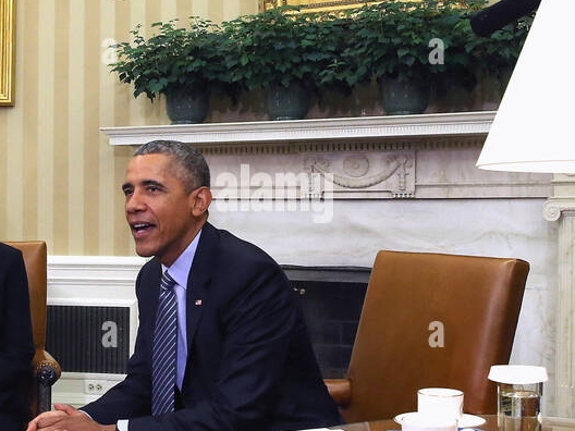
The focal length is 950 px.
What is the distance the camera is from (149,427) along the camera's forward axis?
247 centimetres

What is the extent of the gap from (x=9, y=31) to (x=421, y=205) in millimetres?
2515

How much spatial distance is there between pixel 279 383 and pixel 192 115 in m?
2.58

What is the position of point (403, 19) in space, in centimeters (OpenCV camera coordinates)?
(52, -89, 433)

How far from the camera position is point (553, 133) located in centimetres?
131

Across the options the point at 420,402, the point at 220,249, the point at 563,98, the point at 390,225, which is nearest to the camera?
the point at 563,98

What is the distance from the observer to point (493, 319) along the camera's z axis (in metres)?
2.72

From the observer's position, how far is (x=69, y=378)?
5.19 metres

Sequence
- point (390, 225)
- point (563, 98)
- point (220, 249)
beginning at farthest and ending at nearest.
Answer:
point (390, 225) > point (220, 249) > point (563, 98)

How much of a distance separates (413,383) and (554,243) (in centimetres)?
164

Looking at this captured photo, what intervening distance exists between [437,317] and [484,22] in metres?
1.09

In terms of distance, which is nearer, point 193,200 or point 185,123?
point 193,200

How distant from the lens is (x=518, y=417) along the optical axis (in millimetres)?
2008

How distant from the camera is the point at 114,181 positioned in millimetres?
5250

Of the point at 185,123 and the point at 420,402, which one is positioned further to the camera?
the point at 185,123

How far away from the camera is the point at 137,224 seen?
2.73 m

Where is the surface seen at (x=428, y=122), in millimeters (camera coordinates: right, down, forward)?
(643, -423, 4353)

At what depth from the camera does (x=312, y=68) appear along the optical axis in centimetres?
457

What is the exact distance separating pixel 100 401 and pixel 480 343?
114cm

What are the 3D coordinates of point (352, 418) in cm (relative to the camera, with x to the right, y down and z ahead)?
(21, 65, 302)

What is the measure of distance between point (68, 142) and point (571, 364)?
292cm

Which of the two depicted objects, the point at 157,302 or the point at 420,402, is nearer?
the point at 420,402

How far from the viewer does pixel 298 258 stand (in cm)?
482
